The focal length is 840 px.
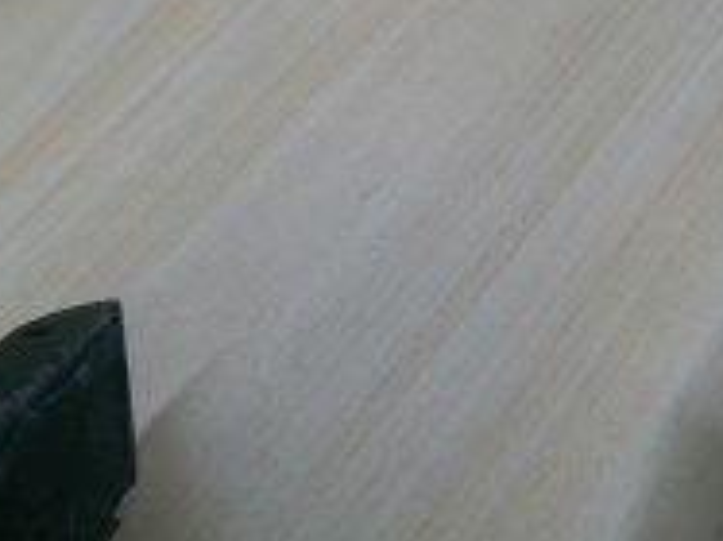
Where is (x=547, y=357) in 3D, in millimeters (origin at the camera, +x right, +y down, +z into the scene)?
(25, 12, 110)

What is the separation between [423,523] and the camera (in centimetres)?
10.0

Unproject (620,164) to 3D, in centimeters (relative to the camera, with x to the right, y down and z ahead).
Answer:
(3.9, -1.6, 12.5)

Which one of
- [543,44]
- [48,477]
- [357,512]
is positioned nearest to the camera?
[48,477]

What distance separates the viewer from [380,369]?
110 millimetres

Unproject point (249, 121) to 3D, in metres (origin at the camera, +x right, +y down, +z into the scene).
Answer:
(-0.017, -0.023, 0.131)

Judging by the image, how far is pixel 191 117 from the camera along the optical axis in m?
0.131

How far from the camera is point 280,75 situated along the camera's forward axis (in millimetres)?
135

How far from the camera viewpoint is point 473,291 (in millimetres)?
115

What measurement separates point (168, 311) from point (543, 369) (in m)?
0.051

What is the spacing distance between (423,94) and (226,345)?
0.168ft

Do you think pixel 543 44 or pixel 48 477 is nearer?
pixel 48 477

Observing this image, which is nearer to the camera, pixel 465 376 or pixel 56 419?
pixel 56 419

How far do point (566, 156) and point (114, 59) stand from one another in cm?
7.4

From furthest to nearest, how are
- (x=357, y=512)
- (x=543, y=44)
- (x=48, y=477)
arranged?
(x=543, y=44)
(x=357, y=512)
(x=48, y=477)

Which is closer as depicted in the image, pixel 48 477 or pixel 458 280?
pixel 48 477

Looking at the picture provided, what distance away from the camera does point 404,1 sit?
5.62 inches

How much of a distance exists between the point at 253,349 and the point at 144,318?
16 millimetres

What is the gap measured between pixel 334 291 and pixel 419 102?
0.118ft

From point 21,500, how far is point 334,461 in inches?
1.76

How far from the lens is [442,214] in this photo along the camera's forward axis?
0.122m

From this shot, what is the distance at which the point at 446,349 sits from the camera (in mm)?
111

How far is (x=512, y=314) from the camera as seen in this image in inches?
4.47
